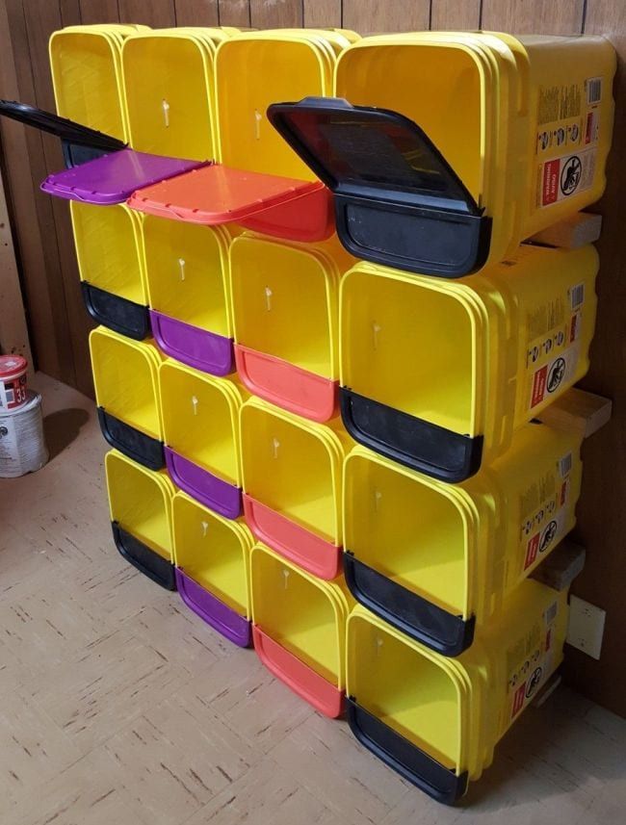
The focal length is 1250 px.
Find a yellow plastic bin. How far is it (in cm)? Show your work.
Location: (456, 141)
Endpoints: (312, 167), (612, 113)
Apparent span = sqrt((612 - 312)^2 + (167 - 113)^2) = 305 px
Real span: about 43.1 cm
Depth = focal length * real span / apparent span = 1250 * 43.1 / 305 = 176.6 cm
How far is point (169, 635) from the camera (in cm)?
254.4
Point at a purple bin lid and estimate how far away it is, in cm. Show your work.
Location: (115, 176)
Endpoints: (41, 188), (209, 161)
Apparent span = sqrt((209 - 41)^2 + (188 - 161)^2) = 170 px
Real span: about 29.3 cm
Depth = focal length * real span / apparent span = 1250 * 29.3 / 170 = 215.4 cm
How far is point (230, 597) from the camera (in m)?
2.53
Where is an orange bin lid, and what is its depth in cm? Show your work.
Location: (221, 194)
Endpoints: (128, 202), (325, 187)
Apparent span = sqrt((325 - 128)^2 + (202 - 187)^2) = 198 px
Real span: about 30.5 cm
Depth = focal length * real span / apparent span = 1250 * 30.5 / 198 = 192.6 cm
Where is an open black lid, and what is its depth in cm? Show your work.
Location: (387, 186)
Endpoints: (275, 103), (480, 267)
Apparent span = sqrt((480 - 275)^2 + (267 - 103)^2) = 263 px
Real span: about 36.4 cm
Depth = focal length * real span / apparent span = 1250 * 36.4 / 263 = 173.0 cm
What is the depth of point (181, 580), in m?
2.62
